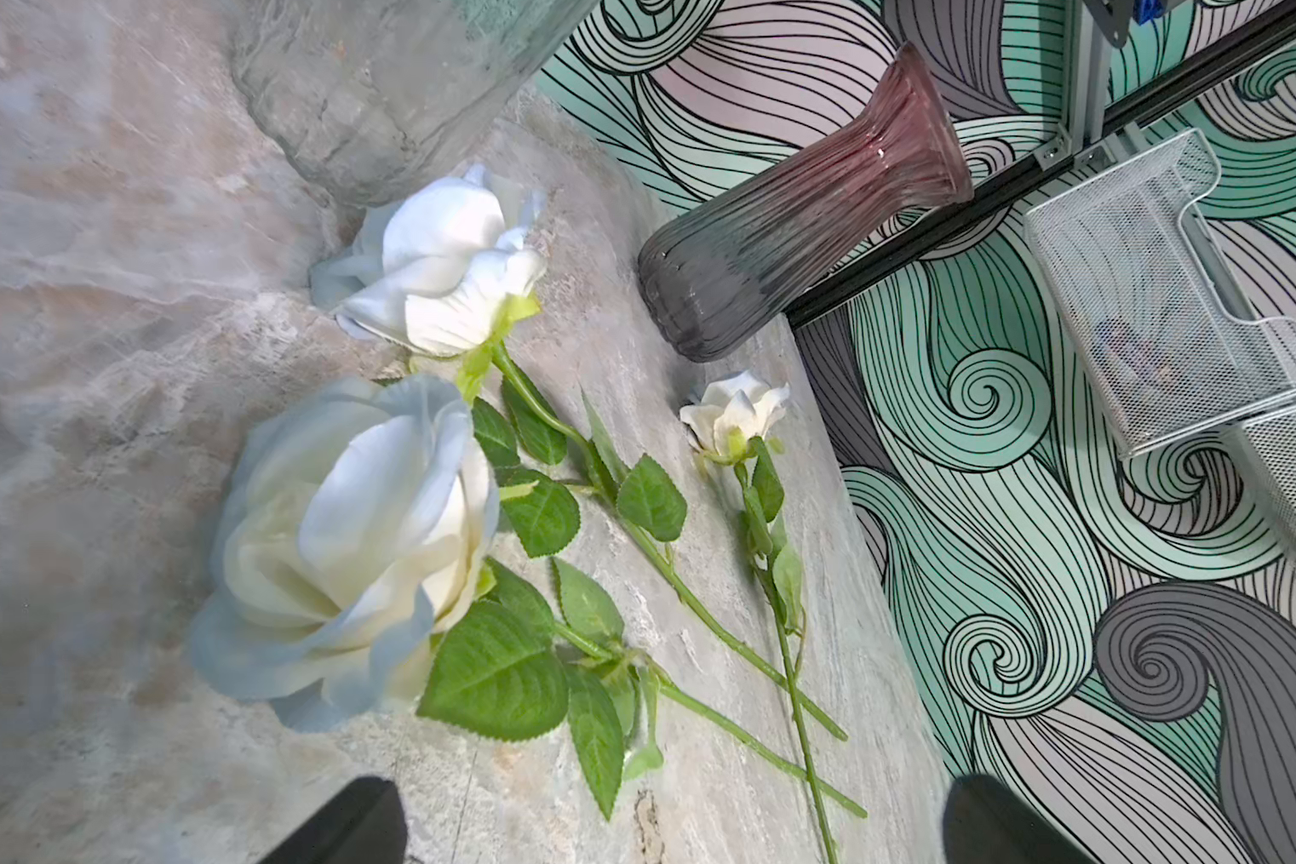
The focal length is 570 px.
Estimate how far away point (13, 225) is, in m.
0.140
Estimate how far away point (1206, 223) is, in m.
0.578
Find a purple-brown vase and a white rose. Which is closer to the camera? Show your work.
Purple-brown vase: at (736, 258), depth ≈ 40.5 cm
White rose: at (356, 530), depth ≈ 12.7 cm
Depths: 12.7 < 40.5
Closer to the camera: white rose
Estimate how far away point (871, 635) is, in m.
0.591
